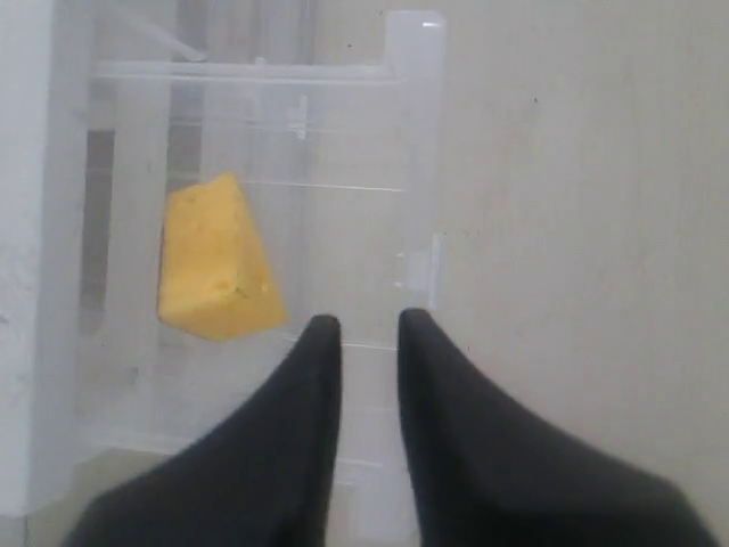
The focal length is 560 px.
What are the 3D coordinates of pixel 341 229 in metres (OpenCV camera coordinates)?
(-0.015, -0.013, 0.404)

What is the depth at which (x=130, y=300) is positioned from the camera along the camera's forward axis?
25.6 cm

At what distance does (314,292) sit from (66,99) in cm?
24.0

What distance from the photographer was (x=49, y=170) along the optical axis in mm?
186

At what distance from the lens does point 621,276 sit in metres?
0.347

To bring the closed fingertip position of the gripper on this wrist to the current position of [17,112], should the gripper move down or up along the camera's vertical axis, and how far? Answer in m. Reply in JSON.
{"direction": "up", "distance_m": 0.078}

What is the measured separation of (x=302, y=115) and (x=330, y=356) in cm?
32.2

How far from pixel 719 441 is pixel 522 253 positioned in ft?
0.504

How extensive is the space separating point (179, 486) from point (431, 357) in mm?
51

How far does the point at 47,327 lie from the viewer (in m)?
0.183

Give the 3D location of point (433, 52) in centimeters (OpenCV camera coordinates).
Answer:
(4.9, -13.5, 39.0)

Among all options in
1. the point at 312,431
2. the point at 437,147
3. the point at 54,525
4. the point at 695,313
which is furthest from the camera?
the point at 54,525

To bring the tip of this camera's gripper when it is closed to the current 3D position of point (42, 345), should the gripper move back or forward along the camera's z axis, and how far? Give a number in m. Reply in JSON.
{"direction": "forward", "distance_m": 0.062}

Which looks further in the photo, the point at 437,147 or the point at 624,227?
the point at 437,147

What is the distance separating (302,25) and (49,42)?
24.5 centimetres

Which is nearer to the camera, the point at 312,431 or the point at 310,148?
the point at 312,431

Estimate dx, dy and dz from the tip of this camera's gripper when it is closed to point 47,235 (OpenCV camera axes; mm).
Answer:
(-104, -36, 65)

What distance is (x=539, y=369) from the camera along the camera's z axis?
358mm

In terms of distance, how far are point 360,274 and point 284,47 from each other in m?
0.168

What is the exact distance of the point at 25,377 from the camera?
0.178 meters

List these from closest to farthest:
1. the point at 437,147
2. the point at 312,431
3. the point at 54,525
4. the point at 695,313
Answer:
the point at 312,431 → the point at 695,313 → the point at 437,147 → the point at 54,525

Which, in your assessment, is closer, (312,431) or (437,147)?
(312,431)

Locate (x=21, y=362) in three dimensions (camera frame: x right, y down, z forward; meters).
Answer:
(-0.108, 0.036, 0.180)

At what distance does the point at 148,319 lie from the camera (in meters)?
0.269

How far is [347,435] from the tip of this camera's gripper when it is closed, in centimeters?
29.3

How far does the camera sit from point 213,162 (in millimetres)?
325

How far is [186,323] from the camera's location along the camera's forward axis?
0.214 m
